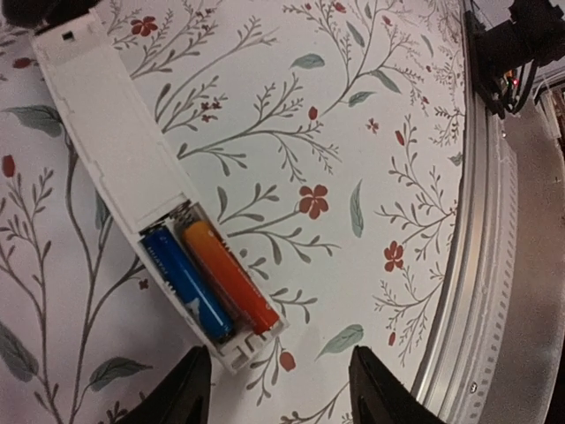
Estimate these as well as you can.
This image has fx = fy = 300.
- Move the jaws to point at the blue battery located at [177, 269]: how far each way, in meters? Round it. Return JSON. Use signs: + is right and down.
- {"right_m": -0.03, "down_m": -0.03}
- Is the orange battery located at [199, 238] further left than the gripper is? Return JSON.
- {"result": true}
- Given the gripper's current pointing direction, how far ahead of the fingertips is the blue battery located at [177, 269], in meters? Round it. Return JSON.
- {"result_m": 0.01}
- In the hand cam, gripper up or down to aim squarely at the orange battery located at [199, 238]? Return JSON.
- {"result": "up"}
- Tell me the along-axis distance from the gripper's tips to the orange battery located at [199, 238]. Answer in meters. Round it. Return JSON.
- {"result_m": 0.02}
